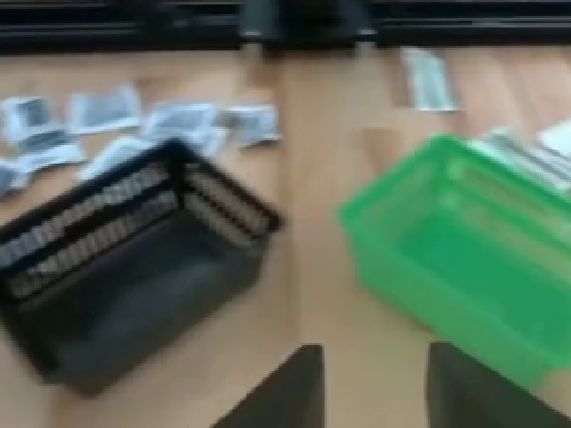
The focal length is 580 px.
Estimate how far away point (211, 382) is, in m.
0.325
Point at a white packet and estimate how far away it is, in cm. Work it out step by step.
Pixel: (101, 112)
Opposite edges: (69, 114), (141, 104)
Apparent size = sqrt((141 - 69)**2 + (114 - 104)**2) = 73 px
Actual size ~ 5.9 cm
Depth = focal length * actual size / apparent size = 580 * 5.9 / 73 = 46.9 cm
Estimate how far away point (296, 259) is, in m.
0.386
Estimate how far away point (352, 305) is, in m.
0.362
